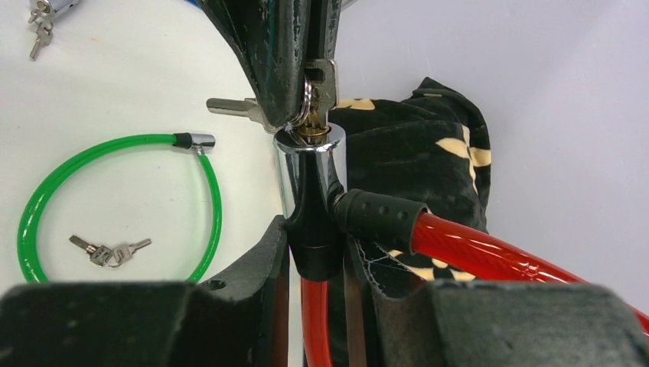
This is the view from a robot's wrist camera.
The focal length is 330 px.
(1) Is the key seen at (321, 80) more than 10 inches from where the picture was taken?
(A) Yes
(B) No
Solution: (B)
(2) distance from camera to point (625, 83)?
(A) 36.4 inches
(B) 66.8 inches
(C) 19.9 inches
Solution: (C)
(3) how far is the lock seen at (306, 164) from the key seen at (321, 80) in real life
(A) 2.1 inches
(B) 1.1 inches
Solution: (B)
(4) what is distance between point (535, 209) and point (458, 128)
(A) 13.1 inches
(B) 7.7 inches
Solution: (B)
